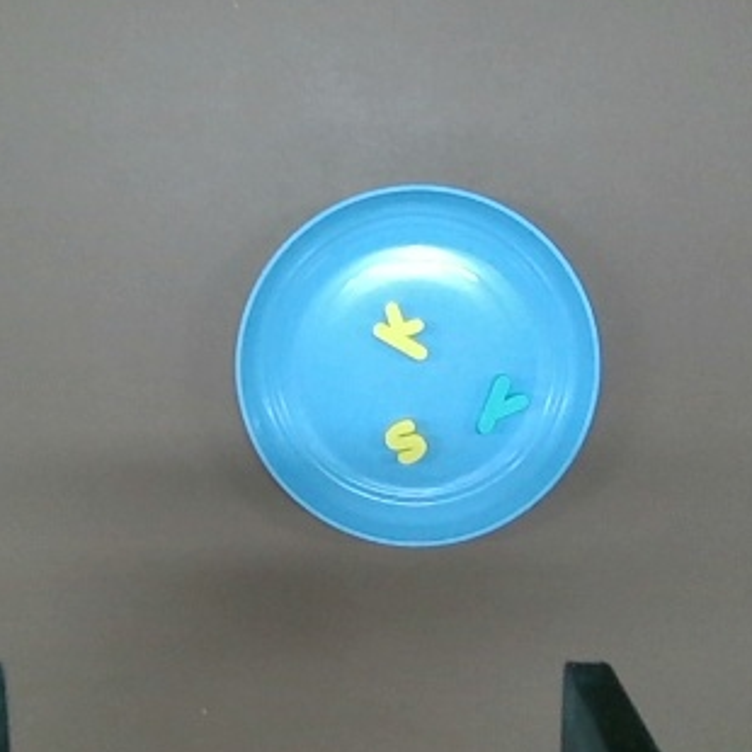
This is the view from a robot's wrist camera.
how wide would u say the blue plate at 418,343 is
Measure in mm. No need to be exact. Spell it out.
One hundred ninety-seven millimetres
